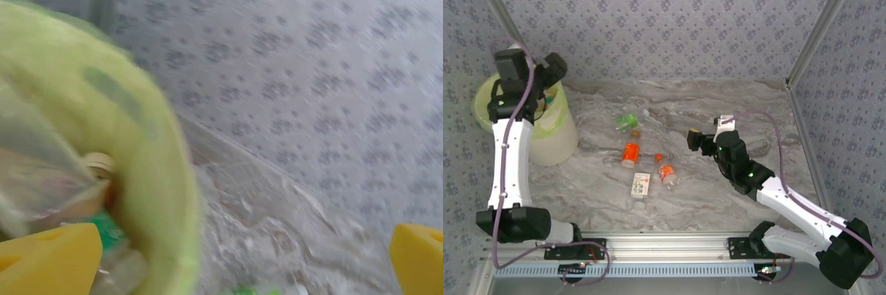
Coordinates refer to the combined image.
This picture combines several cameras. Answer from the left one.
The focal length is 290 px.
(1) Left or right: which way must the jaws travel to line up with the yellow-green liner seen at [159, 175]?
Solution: left
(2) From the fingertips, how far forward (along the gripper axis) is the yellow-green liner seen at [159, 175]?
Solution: 4 inches
